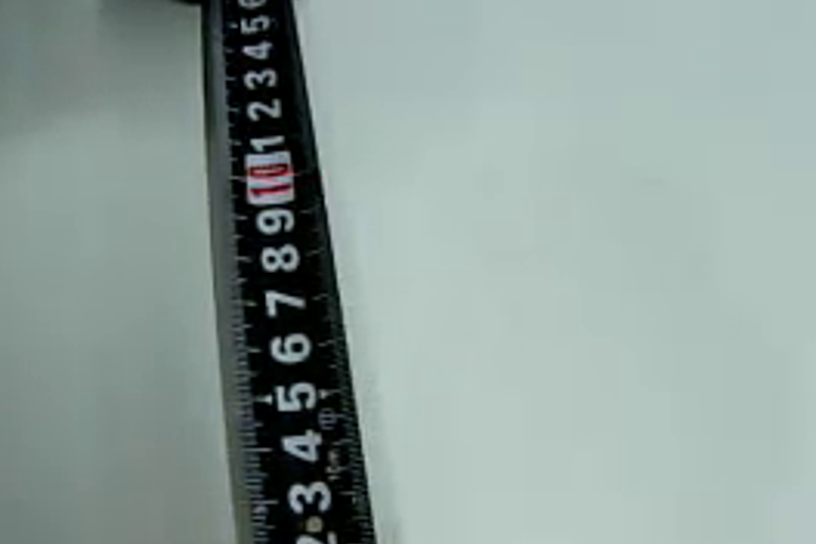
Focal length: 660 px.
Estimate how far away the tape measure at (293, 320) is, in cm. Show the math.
Actual span: about 2.4 cm
Edges: (222, 331), (342, 313)
Span in pixels = sqrt((342 - 222)^2 + (331 - 313)^2) = 121 px
Distance from the camera = focal length * actual span / span in pixels = 660 * 2.4 / 121 = 13.1 cm
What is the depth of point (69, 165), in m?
0.156
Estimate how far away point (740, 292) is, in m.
0.148
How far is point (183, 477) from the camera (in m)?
0.131
